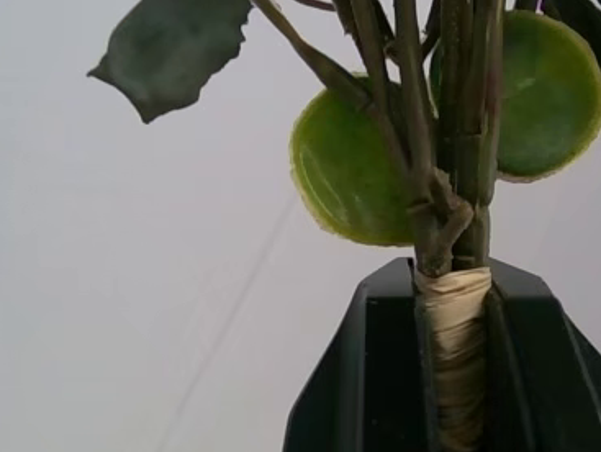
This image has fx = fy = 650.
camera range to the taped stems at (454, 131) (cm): 8.4
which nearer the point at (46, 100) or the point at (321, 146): point at (321, 146)
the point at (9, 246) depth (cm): 47.9
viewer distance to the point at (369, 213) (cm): 9.4
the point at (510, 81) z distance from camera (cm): 9.2
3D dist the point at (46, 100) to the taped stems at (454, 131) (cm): 43.8
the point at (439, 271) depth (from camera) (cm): 8.3
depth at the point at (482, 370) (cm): 8.1
